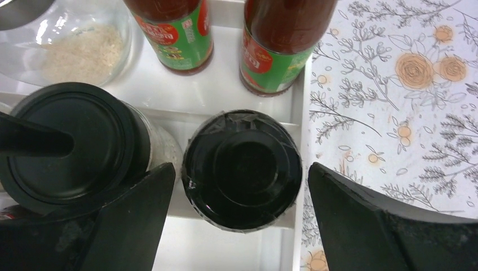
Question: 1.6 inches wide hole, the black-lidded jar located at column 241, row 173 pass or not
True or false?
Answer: False.

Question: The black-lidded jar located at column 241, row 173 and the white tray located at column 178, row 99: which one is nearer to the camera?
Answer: black-lidded jar

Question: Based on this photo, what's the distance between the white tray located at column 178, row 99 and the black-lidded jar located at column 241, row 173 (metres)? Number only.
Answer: 0.153

